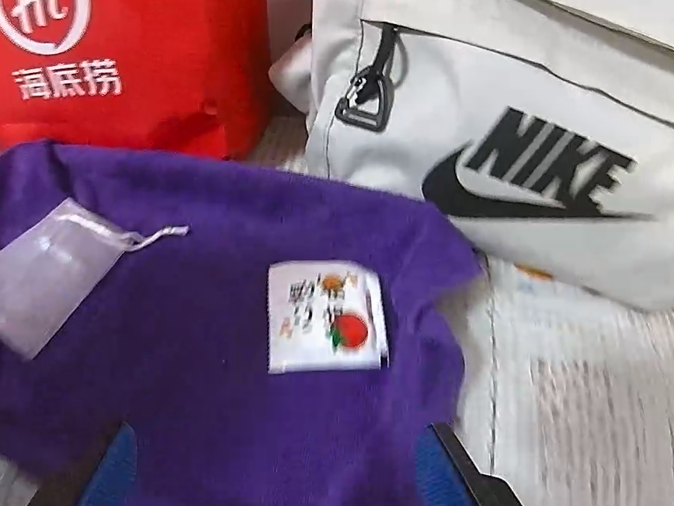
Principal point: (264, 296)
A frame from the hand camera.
### What are the coordinates, in inches, of the white snack packet in a camera-centered frame with axes x right, y down, z forward?
[1.0, 0.3, 10.0]

